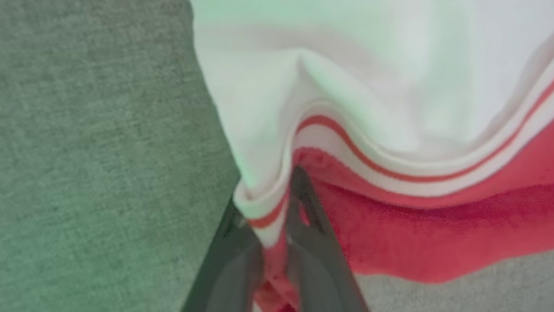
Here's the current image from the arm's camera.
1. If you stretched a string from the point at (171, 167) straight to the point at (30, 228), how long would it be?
Just about 3.6 centimetres.
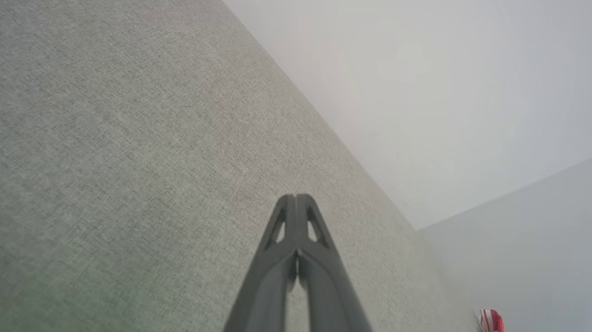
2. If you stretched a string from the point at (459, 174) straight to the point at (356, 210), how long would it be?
Just about 46.1 centimetres.
